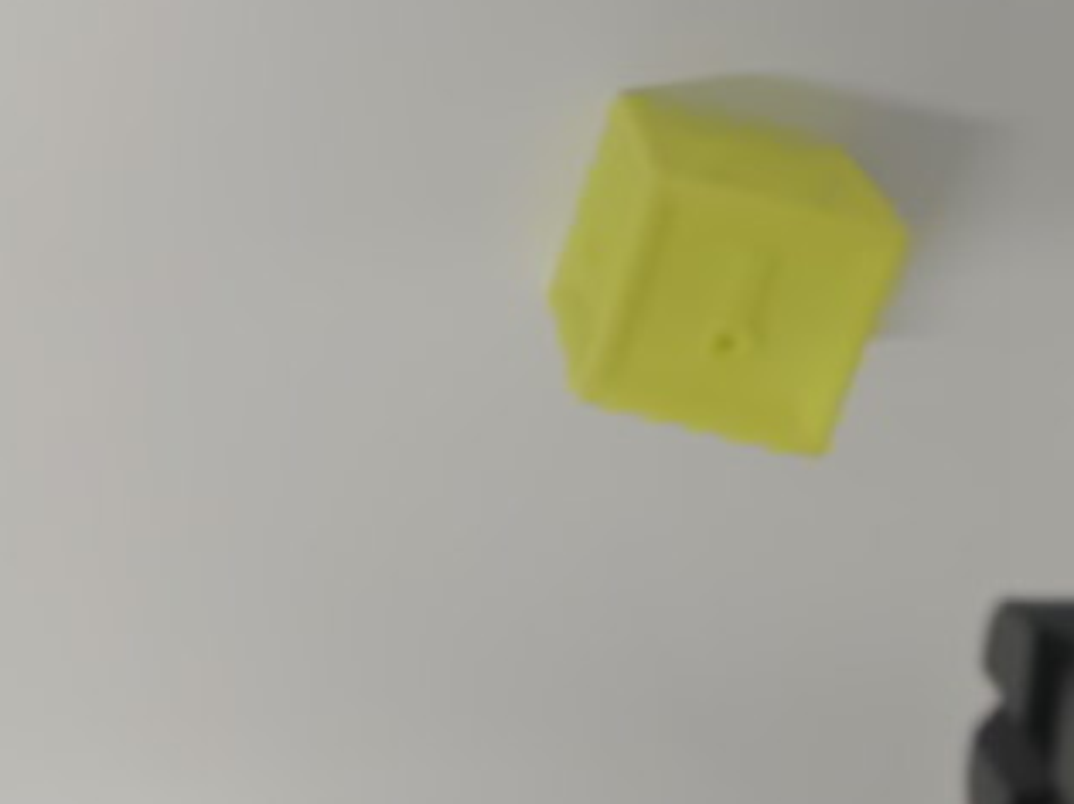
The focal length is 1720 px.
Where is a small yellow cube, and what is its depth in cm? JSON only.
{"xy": [727, 274], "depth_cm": 35.2}
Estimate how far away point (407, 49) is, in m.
0.390
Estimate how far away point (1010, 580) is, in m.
0.437
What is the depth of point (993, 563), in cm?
43.6
